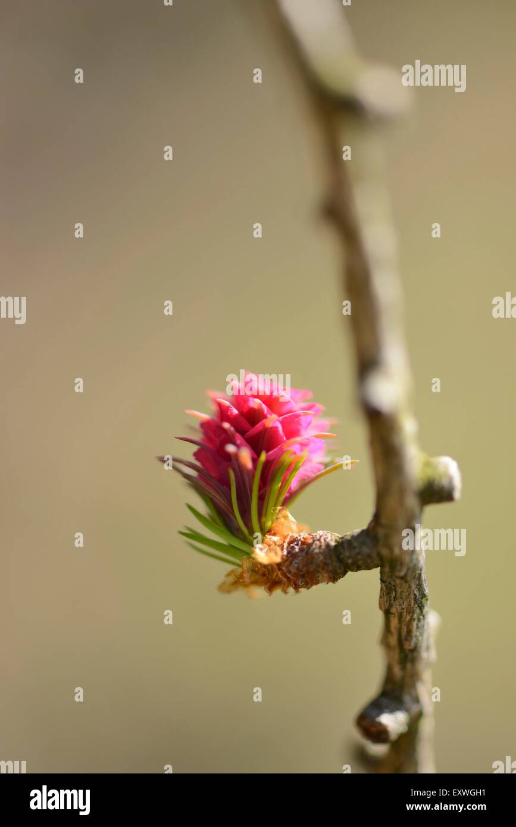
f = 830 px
the pink flower near 252,460 grip opening: 1 centimetre
range to the pink flower near 252,460: 7 centimetres
